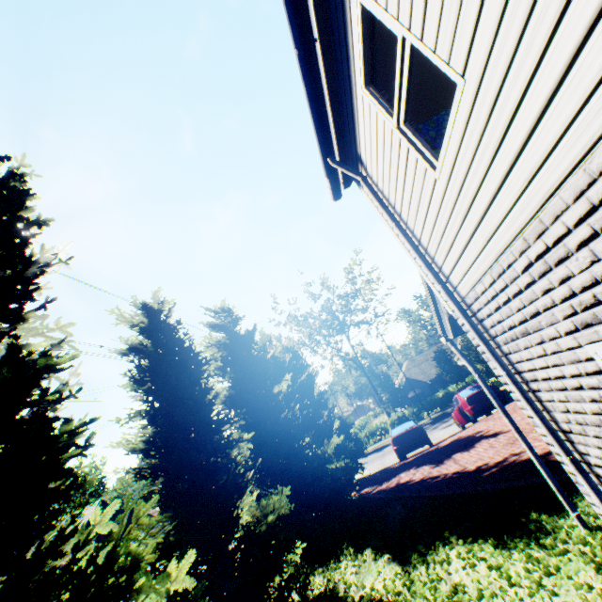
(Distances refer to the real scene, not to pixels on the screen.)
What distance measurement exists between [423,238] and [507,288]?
1463mm

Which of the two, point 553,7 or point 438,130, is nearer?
point 553,7

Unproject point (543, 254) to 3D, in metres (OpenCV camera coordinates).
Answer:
(1.82, -0.35, 2.26)

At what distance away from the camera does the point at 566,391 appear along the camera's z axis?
2871mm

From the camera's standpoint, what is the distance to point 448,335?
18.3ft

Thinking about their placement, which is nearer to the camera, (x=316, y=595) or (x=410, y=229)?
(x=410, y=229)

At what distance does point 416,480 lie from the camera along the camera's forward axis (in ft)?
32.1

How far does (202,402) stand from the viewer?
8.22 meters

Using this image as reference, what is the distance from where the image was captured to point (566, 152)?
170 centimetres

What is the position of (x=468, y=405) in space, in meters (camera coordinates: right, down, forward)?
(8.14, 5.08, 14.59)

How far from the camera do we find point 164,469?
6836 millimetres

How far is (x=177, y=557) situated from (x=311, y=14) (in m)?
9.47

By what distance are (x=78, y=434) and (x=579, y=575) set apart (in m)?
6.55

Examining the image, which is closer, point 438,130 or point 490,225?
point 490,225

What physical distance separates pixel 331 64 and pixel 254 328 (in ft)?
38.2

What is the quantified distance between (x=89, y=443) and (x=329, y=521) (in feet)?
28.9

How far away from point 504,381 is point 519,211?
9.05 feet

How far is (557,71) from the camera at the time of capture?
60.6 inches

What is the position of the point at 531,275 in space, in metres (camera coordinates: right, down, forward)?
(1.91, -0.21, 2.49)

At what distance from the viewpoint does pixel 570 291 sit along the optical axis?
220 cm

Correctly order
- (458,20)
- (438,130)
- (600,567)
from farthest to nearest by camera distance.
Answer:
(438,130)
(600,567)
(458,20)

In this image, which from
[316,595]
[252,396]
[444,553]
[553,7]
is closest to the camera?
[553,7]

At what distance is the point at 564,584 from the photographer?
3.83 meters
